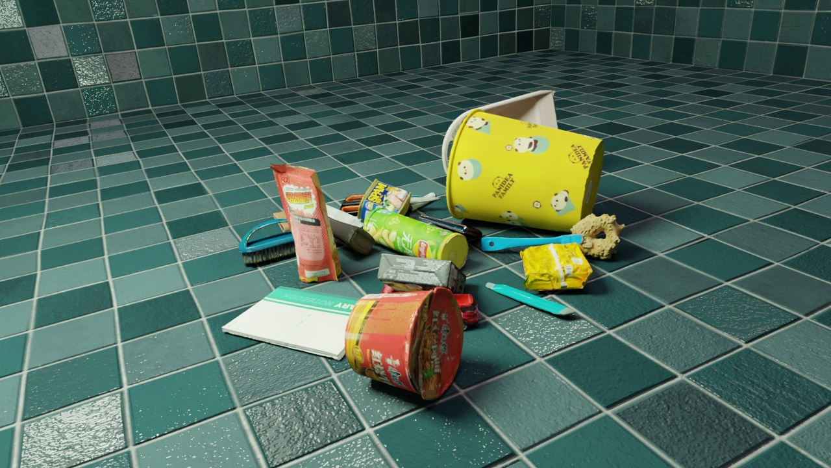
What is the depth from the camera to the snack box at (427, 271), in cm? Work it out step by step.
Opposite edges: (378, 270), (465, 280)
True size parallel to the image plane ≈ 14.0 cm
Size in the image = √((465 - 378)² + (280 - 270)²) = 88 px
Focal length ≈ 600 px
Depth = focal length · true size / size in the image = 600 · 14.0 / 88 = 95.5 cm
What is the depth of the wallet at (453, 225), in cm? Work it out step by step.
Opposite edges: (418, 217), (482, 235)
True size parallel to the image plane ≈ 12.6 cm
Size in the image = √((482 - 418)² + (235 - 217)²) = 66 px
Depth = focal length · true size / size in the image = 600 · 12.6 / 66 = 114.5 cm
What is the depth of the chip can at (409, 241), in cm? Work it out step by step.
Opposite edges: (363, 221), (467, 255)
True size parallel to the image plane ≈ 20.3 cm
Size in the image = √((467 - 363)² + (255 - 221)²) = 109 px
Depth = focal length · true size / size in the image = 600 · 20.3 / 109 = 111.7 cm
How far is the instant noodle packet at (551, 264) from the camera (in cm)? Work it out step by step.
Opposite edges: (523, 270), (591, 266)
True size parallel to the image plane ≈ 11.2 cm
Size in the image = √((591 - 523)² + (270 - 266)²) = 68 px
Depth = focal length · true size / size in the image = 600 · 11.2 / 68 = 98.8 cm
